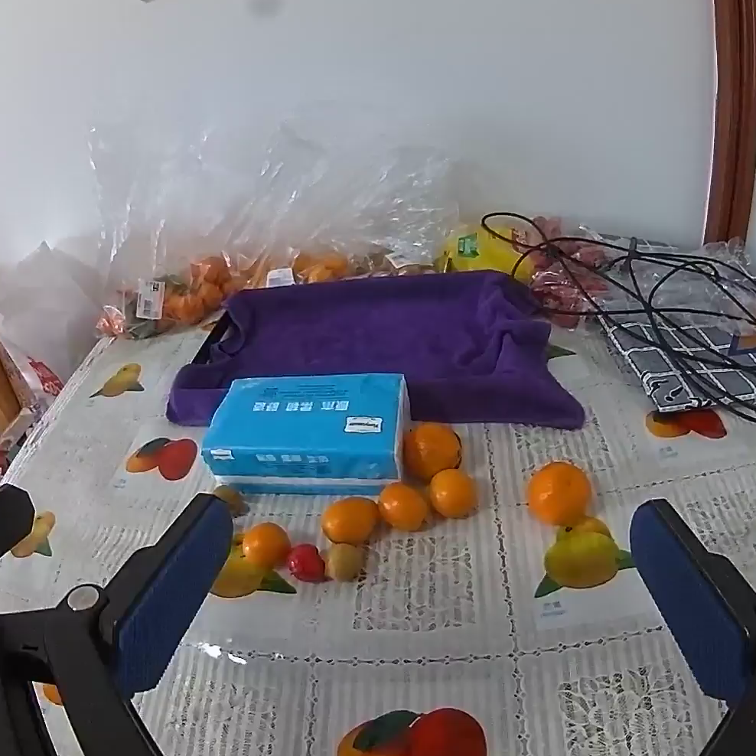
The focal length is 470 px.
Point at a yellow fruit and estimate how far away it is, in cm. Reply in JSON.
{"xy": [483, 250], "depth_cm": 58.3}
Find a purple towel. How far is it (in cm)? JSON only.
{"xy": [376, 343], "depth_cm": 51.2}
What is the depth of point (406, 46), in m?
0.511
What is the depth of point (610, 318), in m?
0.468
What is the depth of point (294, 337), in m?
0.536
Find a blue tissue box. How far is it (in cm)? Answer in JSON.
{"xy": [308, 433], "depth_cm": 33.0}
